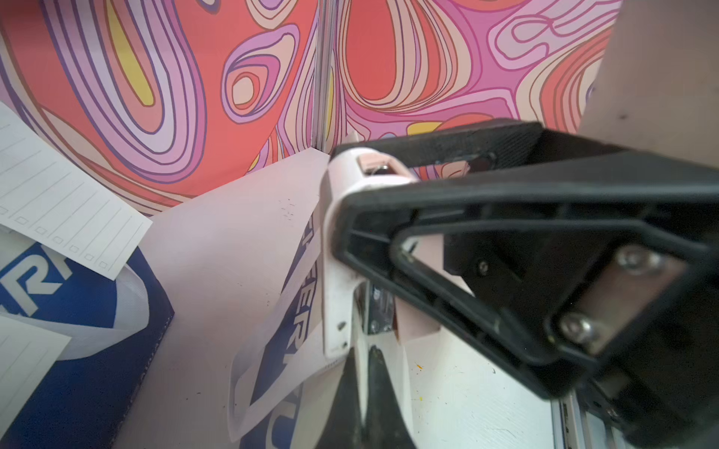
- What's the z-distance of the spot at pixel (x=341, y=60) from the camera, in centimetres? Return JSON.
- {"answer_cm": 71.0}
- What's the z-distance of the spot at pixel (x=287, y=121) from the camera, in centimetres? Return JSON.
- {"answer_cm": 71.7}
- What's the z-distance of the spot at pixel (x=111, y=378) from the camera, in centimetres? Return JSON.
- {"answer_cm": 22.5}
- What's the z-distance of the spot at pixel (x=217, y=299) from the camera, in centimetres? Return JSON.
- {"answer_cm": 37.4}
- What's the z-distance of the spot at pixel (x=524, y=101) from the camera, in centimetres? Return JSON.
- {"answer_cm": 55.2}
- What's the z-distance of the spot at pixel (x=313, y=109) from the camera, in centimetres? Return JSON.
- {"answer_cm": 79.0}
- Checking: how far is the spot at pixel (x=300, y=216) from my camera right now, in centimetres? Return JSON.
- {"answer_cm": 55.6}
- Find the distance between the spot at pixel (x=111, y=378) and the spot at pixel (x=341, y=60). [centimetres] Return JSON.
- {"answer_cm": 75.7}
